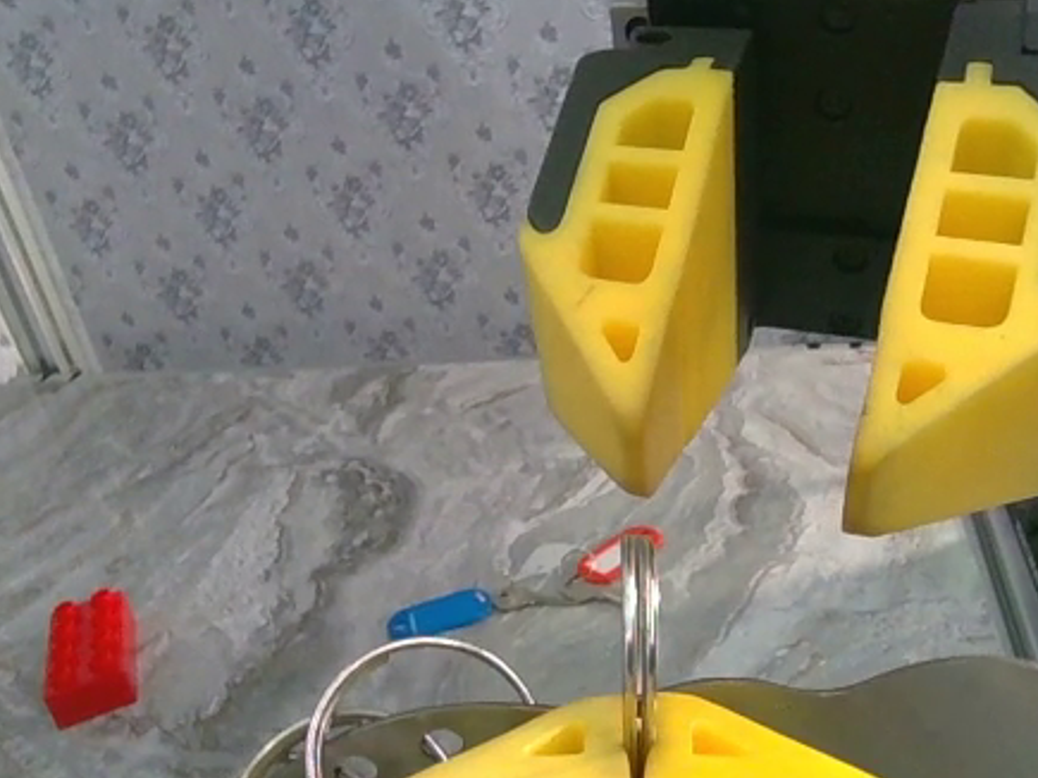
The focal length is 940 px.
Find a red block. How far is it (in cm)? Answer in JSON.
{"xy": [89, 674], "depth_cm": 39.4}
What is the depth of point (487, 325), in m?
0.758
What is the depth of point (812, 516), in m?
0.468
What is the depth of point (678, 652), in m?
0.393
